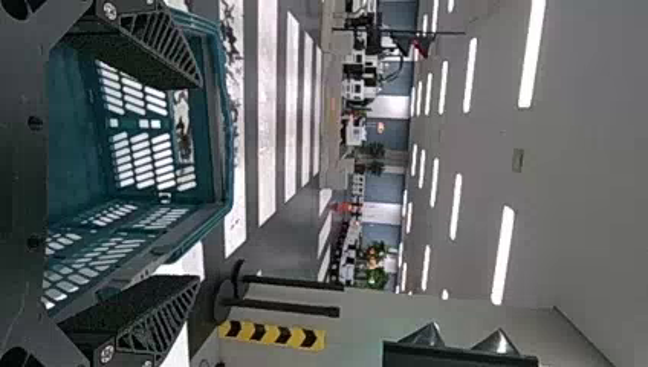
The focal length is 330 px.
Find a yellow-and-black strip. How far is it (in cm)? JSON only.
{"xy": [304, 340], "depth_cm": 234.3}
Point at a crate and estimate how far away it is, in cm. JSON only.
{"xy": [141, 179], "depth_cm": 40.0}
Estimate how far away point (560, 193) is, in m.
2.873
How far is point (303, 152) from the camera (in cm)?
497.3
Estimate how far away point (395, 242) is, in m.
13.499
